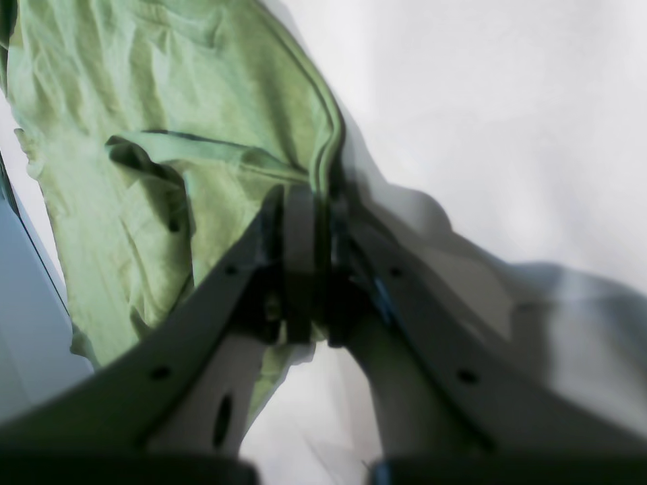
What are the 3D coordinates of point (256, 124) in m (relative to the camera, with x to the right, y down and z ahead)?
(-0.023, -0.040, 0.124)

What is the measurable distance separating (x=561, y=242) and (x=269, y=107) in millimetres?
89

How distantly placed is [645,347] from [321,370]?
4.14 inches

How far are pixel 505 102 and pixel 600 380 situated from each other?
0.223ft

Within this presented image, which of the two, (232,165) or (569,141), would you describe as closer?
(569,141)

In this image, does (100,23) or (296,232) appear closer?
(296,232)

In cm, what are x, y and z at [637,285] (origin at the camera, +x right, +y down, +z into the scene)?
(6.3, 0.9, 7.5)

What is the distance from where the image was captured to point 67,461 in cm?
3.8

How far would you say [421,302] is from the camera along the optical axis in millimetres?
74

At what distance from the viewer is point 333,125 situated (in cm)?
11.2

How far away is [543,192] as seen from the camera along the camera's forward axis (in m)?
0.08

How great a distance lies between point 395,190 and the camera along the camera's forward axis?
110mm

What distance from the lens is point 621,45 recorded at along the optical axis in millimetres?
67

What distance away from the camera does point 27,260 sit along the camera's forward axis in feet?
2.59

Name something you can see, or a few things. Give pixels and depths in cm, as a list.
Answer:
- stitched hem (321, 142): 11.2 cm

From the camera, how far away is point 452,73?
0.09 m

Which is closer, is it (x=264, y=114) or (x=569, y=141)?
(x=569, y=141)
